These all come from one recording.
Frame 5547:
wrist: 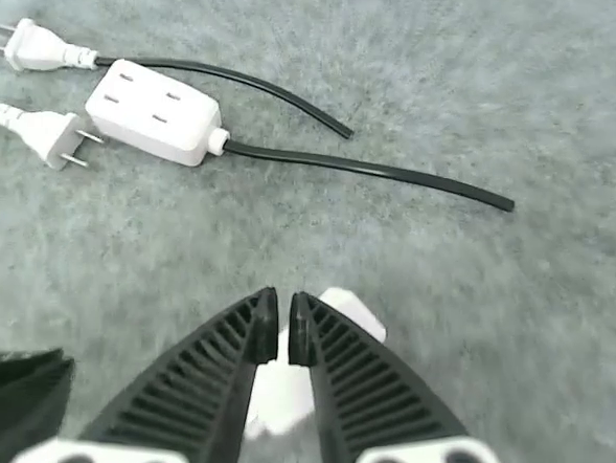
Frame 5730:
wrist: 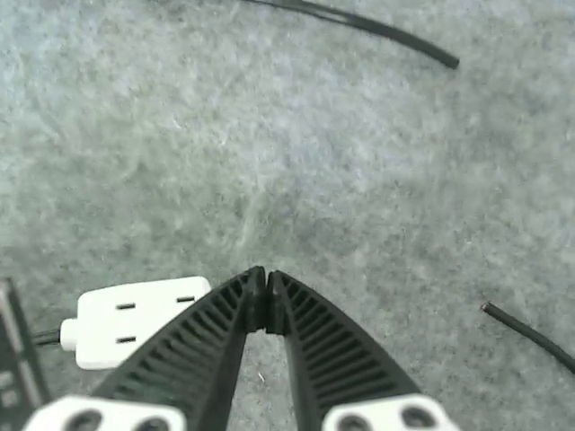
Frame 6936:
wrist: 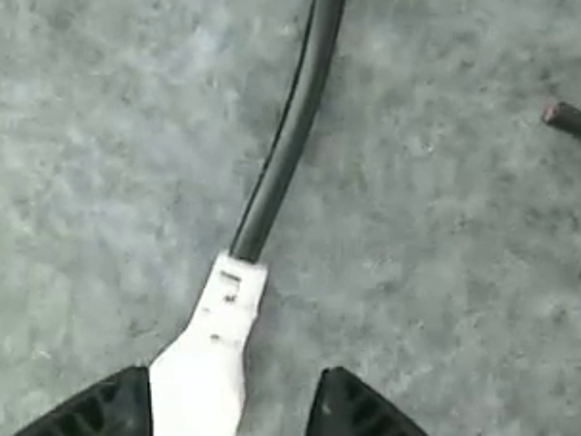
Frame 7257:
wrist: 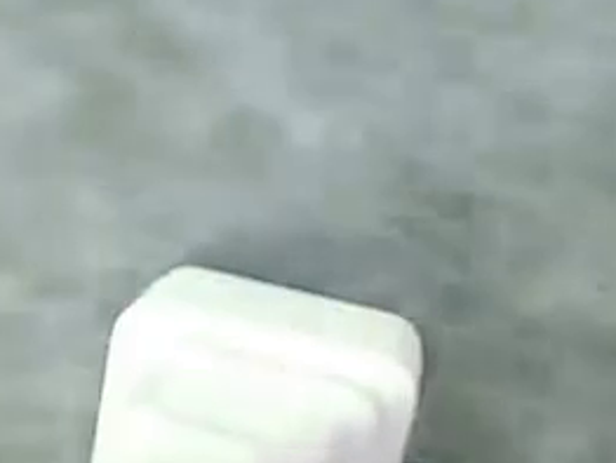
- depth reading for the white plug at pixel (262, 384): 96mm
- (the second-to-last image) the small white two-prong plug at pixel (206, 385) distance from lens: 154mm
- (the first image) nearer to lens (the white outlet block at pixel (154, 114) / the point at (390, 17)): the white outlet block at pixel (154, 114)
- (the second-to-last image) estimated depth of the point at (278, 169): 154mm
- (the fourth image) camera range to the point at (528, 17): 112mm
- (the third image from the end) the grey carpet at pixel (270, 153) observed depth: 182mm
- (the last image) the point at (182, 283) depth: 103mm
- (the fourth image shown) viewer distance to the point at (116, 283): 116mm
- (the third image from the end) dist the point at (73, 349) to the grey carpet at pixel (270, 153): 118mm
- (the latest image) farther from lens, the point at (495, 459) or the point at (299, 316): the point at (495, 459)
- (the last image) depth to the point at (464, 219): 116mm
